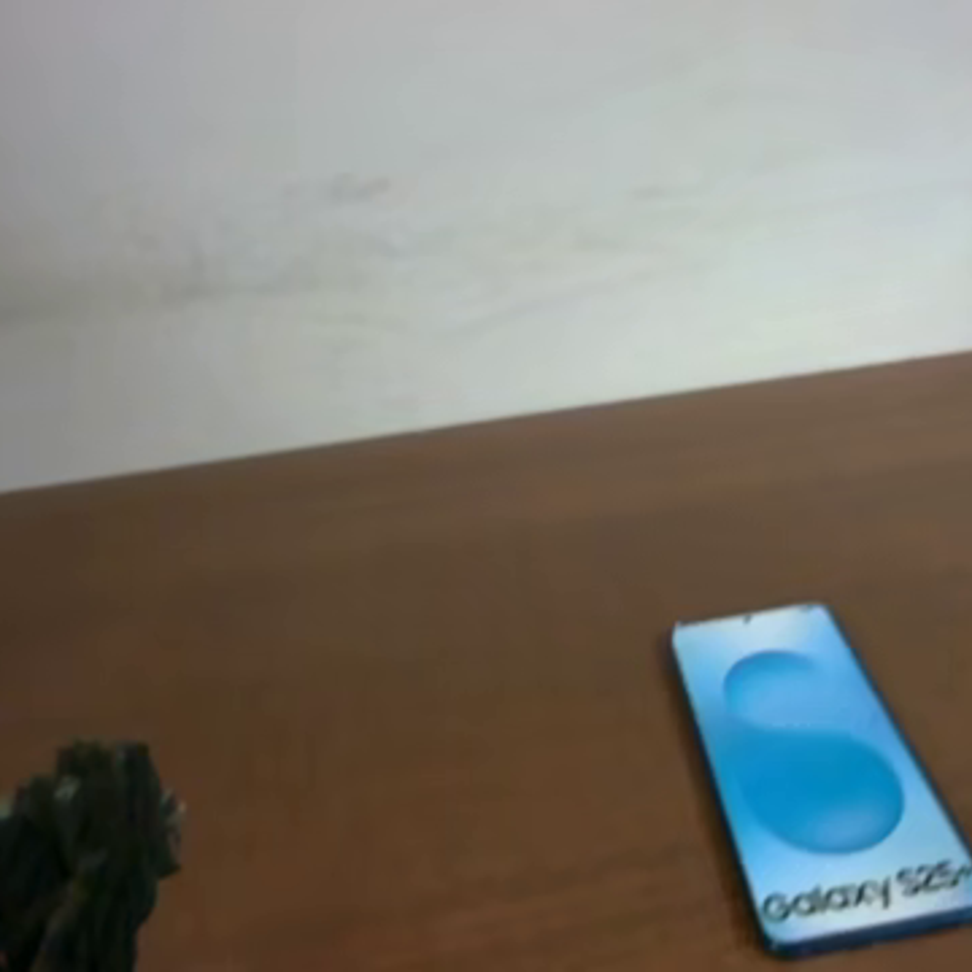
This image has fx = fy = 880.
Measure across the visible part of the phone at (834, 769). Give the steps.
True span ≈ 7.4 cm
Endpoints: (722, 804), (908, 747)
Apparent span = √((908 - 722)² + (804 - 747)²) = 195 px
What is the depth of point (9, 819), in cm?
7.3
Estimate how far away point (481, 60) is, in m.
0.522
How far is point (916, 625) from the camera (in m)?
0.400
